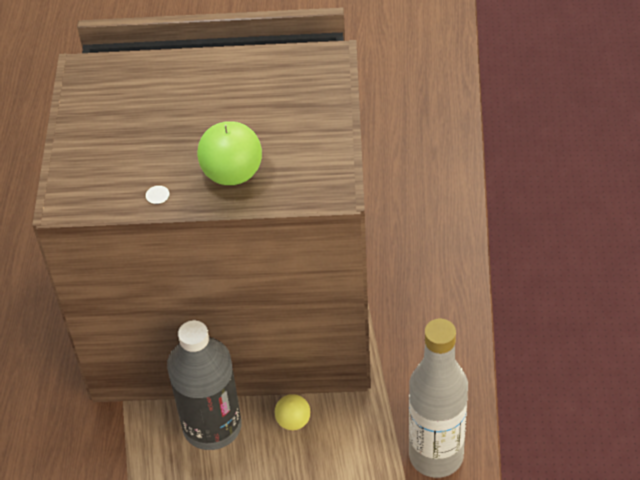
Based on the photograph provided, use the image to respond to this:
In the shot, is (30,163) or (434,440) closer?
(434,440)

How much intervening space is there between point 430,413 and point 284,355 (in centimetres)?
19.6

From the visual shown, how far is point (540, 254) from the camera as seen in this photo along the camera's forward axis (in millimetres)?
2567

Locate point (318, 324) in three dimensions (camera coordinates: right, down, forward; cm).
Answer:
(-0.2, 9.0, 144.9)

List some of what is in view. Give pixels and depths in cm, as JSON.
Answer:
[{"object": "ball", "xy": [292, 412], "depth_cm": 149.4}, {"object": "bottle", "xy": [437, 404], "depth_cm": 136.6}]

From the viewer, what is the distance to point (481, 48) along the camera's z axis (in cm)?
293.8

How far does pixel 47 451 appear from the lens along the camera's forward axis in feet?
4.987

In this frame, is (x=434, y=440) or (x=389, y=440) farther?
(x=389, y=440)

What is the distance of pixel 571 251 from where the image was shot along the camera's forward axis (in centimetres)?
256.8

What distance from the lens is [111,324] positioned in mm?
1443

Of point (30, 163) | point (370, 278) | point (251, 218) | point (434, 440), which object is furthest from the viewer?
point (30, 163)

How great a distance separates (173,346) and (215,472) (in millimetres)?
148

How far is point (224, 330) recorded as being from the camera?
1.454 metres

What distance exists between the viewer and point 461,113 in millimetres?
1825

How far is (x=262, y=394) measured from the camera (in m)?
1.552

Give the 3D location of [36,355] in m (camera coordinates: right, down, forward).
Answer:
(-0.336, 0.137, 1.605)

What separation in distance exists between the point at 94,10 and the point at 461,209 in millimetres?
656

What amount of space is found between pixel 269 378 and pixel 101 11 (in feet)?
2.394
